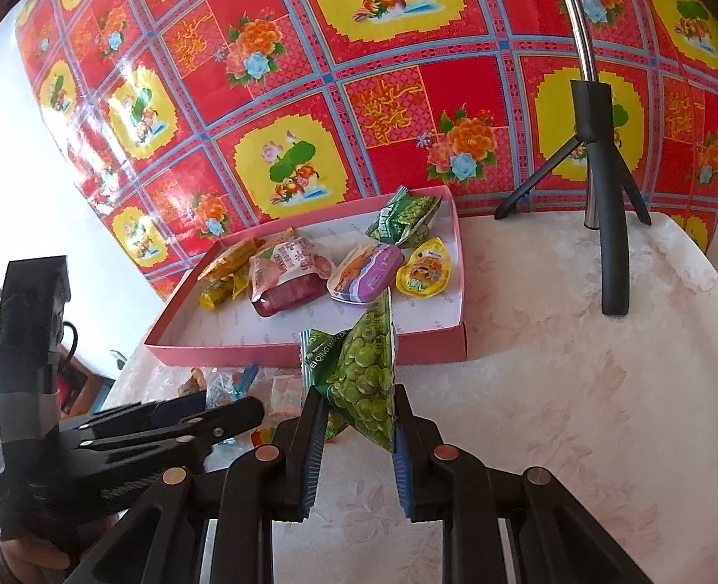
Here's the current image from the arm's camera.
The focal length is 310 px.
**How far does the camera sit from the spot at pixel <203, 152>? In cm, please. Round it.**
approximately 28 centimetres

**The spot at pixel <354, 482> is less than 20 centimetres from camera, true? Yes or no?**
yes

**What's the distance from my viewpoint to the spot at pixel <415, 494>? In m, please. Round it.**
approximately 0.06 metres

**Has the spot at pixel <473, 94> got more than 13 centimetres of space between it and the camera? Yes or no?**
yes

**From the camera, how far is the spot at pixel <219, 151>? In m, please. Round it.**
approximately 0.28 metres

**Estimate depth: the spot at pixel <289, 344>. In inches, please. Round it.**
approximately 7 inches

